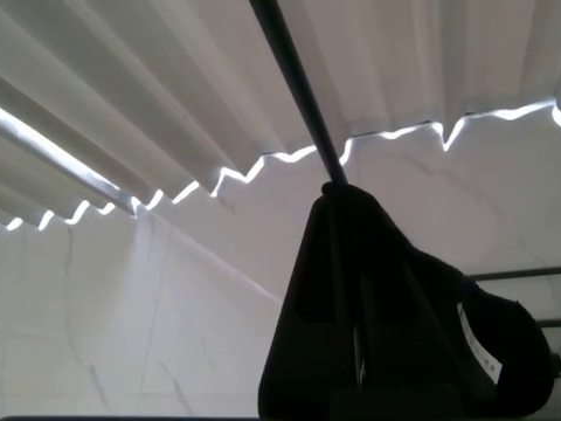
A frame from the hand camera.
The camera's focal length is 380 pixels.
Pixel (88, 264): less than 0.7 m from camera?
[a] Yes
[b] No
b
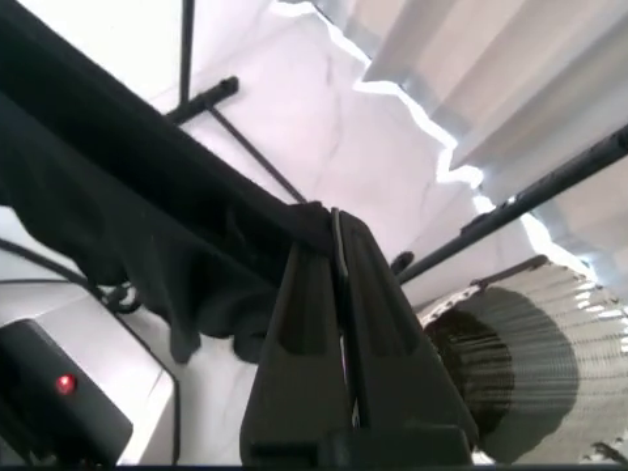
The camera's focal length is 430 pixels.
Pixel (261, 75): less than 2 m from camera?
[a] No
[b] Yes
b
